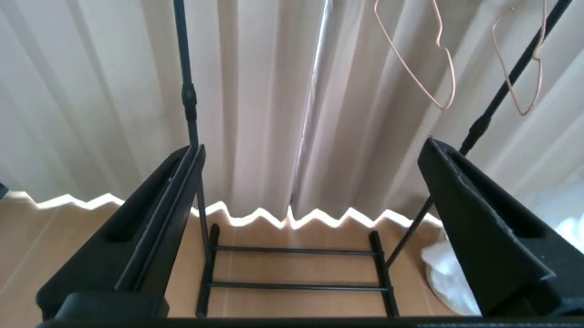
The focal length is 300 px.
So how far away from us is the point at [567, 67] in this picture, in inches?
approximately 36.0 in
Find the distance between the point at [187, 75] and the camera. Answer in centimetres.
approximately 65.9 cm
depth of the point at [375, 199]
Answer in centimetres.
approximately 137.7 cm
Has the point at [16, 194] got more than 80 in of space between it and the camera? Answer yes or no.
no
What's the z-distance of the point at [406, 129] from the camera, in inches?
approximately 42.8 in
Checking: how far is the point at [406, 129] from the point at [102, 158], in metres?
approximately 1.189 m
